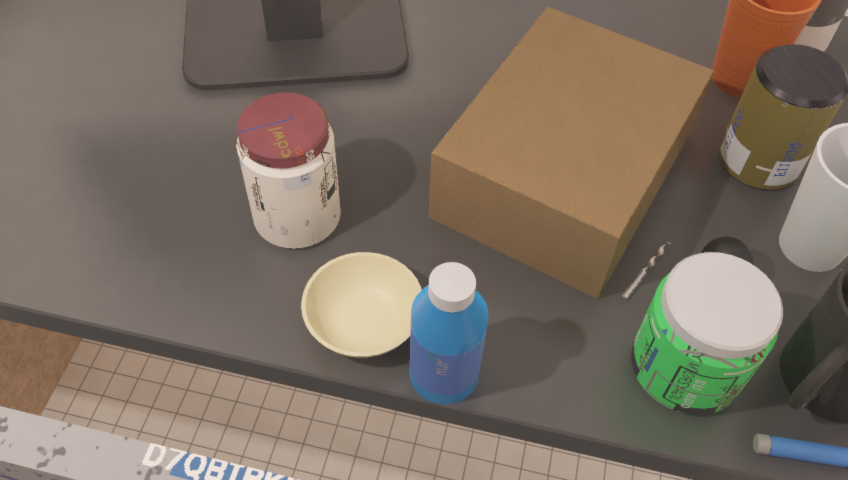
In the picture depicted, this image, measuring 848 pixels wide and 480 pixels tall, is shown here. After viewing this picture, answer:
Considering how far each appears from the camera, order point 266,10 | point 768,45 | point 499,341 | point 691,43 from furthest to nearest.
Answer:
point 691,43, point 266,10, point 768,45, point 499,341

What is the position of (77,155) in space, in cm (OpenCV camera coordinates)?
(-31.1, -7.6, 76.3)

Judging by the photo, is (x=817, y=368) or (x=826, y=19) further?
(x=826, y=19)

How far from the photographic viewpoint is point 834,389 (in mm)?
600

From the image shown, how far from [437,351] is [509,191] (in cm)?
14.8

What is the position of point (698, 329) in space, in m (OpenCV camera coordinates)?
(0.180, 0.059, 0.557)

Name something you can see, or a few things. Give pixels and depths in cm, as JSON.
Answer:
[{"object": "mug", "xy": [813, 348], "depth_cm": 60.1}, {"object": "box", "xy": [566, 148], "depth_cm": 66.8}]

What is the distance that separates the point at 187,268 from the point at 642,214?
14.92 inches

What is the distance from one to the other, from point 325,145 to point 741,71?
41.4cm

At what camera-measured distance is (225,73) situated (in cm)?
81.5

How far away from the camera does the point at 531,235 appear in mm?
671

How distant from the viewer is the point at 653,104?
2.294 feet

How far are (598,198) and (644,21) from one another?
1.097 ft

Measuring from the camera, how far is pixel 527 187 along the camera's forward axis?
0.644 metres

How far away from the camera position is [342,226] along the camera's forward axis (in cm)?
72.3

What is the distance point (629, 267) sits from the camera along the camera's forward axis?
705mm

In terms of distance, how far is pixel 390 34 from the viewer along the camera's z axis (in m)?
0.854

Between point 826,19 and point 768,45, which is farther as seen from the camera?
point 826,19
